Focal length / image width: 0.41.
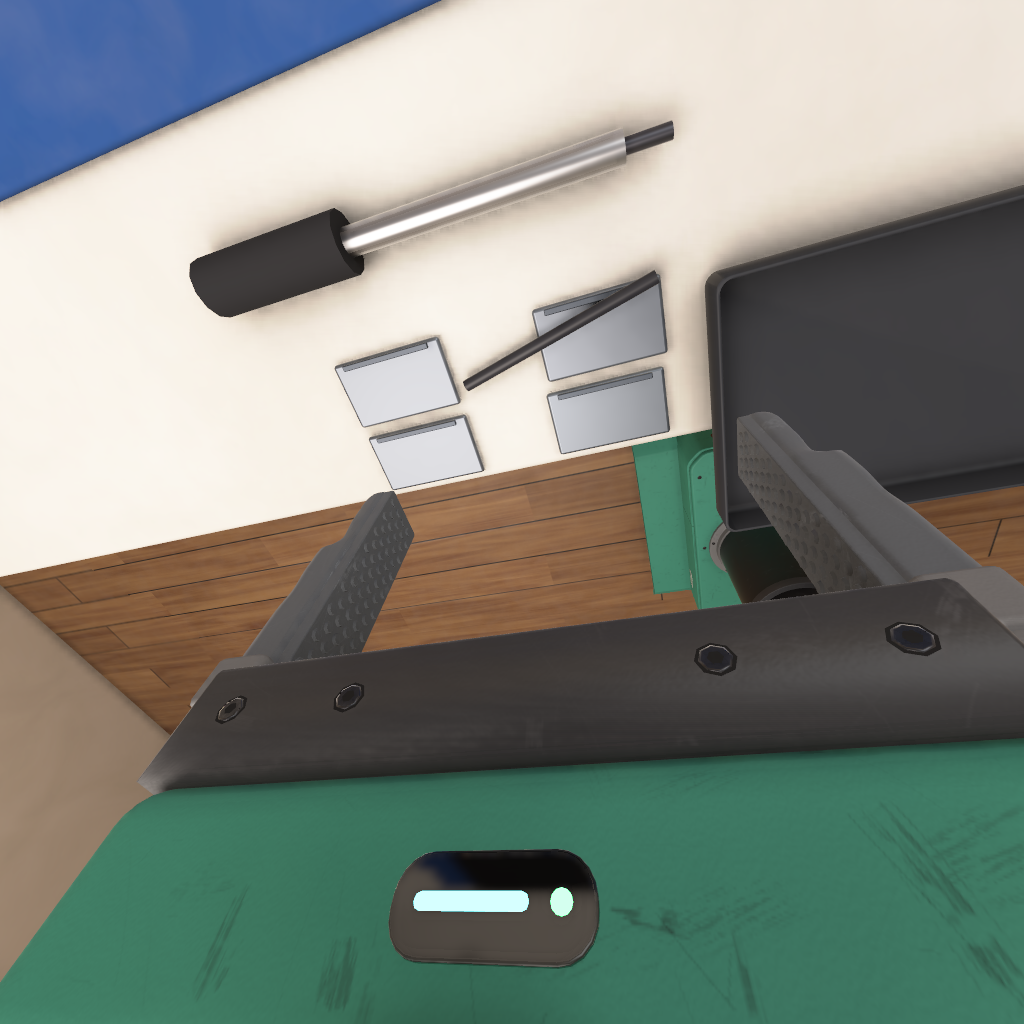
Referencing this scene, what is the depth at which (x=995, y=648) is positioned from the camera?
4.8 cm

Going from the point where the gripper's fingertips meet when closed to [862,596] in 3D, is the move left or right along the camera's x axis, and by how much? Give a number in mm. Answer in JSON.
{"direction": "right", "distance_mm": 29}

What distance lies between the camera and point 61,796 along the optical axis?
1809 mm

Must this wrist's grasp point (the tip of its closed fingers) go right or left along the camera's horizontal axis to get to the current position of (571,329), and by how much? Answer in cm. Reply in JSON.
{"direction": "right", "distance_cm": 3.1}

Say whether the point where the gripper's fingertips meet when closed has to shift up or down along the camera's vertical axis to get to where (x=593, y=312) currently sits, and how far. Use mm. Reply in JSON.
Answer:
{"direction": "up", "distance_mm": 141}

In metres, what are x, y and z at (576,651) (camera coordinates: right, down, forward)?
(0.009, 0.019, 0.062)

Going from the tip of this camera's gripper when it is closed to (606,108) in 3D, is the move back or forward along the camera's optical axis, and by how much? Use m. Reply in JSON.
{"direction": "forward", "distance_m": 0.145}

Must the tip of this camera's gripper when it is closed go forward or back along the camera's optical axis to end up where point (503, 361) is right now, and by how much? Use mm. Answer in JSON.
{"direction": "forward", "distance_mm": 225}

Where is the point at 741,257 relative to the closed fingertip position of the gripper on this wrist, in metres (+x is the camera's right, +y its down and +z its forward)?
(0.153, -0.177, 0.183)

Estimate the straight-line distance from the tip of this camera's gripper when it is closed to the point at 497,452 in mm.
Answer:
292

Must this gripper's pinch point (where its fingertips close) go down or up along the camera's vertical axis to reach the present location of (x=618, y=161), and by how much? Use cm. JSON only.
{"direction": "up", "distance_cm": 21.4}

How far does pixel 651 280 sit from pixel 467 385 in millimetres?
163

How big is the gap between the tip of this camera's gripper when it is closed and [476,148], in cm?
29.2

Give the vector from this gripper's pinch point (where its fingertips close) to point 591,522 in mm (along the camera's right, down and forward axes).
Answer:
(221, 41, 1205)

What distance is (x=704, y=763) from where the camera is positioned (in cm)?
4.7

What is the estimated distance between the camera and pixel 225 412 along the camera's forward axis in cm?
44.1

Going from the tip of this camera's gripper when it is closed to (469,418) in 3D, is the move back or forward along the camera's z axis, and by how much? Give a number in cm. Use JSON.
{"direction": "forward", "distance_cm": 27.0}

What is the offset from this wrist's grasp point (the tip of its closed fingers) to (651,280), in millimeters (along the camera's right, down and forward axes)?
(85, -157, 178)
